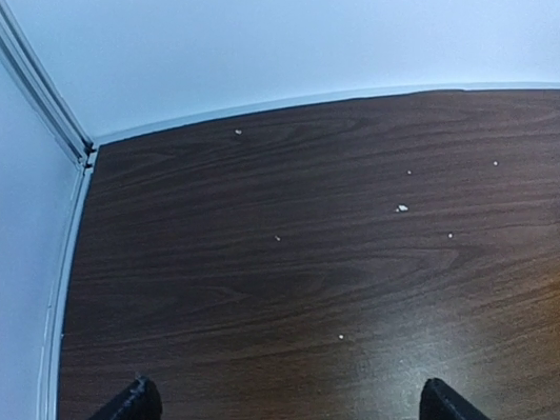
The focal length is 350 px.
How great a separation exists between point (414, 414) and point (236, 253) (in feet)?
0.703

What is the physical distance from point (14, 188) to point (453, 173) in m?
0.502

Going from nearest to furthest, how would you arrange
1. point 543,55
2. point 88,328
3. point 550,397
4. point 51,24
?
point 550,397 < point 88,328 < point 51,24 < point 543,55

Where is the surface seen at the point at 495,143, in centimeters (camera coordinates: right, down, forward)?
(26.1, -8.2, 37.2)

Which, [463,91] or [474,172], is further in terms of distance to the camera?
[463,91]

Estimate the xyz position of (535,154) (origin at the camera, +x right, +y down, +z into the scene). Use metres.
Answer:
(0.316, -0.071, 0.357)

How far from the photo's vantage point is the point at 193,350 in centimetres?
28.5

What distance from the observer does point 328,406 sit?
0.246m

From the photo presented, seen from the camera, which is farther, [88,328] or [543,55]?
[543,55]

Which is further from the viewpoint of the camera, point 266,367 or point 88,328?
point 88,328

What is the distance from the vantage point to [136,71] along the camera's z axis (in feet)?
1.322

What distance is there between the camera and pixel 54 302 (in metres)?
0.354

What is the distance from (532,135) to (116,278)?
0.526 metres

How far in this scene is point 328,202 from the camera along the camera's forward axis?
35.3 cm

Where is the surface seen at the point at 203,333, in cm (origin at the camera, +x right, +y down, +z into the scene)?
(-6.7, 10.7, 29.2)

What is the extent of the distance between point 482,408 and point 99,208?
445mm

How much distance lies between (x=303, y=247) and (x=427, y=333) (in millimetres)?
137

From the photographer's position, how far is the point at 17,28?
31.1cm

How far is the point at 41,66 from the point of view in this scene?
365 millimetres

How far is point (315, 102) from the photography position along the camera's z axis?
44.1 centimetres

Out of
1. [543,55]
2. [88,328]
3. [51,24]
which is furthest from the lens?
[543,55]

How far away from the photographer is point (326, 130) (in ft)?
1.344

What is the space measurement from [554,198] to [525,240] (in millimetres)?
80
